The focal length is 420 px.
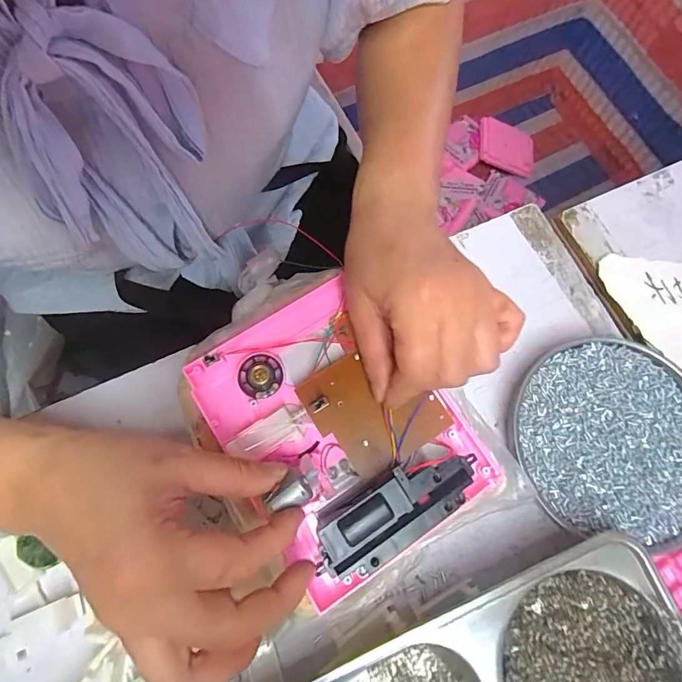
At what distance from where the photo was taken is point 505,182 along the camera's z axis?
1.080m

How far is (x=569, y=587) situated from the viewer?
24.5 centimetres

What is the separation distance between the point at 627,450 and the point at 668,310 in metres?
0.115

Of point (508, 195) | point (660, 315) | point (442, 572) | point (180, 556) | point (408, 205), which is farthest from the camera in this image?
point (508, 195)

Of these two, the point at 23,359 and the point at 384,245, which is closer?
the point at 384,245

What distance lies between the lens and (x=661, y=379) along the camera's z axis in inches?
11.47

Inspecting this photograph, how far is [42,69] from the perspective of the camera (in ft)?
0.544

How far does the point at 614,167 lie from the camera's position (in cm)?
110.1

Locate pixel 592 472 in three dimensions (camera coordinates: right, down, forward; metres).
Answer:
(0.170, 0.088, 0.283)

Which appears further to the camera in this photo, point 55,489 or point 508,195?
point 508,195

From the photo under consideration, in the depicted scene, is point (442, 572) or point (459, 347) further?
point (442, 572)

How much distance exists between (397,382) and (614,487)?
0.572 ft

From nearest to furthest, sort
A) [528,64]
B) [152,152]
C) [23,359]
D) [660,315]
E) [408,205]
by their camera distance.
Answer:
[152,152]
[408,205]
[660,315]
[23,359]
[528,64]

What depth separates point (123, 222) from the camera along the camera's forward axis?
0.803 feet

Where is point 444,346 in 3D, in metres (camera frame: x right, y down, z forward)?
(0.055, 0.002, 0.220)

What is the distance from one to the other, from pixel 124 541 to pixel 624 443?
304 millimetres

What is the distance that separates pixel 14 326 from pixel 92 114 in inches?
28.79

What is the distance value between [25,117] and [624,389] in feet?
1.230

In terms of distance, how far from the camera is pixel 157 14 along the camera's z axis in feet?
0.600

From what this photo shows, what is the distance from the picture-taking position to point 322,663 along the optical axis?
0.260m

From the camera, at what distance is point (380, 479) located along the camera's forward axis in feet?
0.835

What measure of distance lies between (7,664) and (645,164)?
1.374m

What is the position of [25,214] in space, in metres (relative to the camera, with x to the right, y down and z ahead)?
(-0.168, -0.068, 0.225)
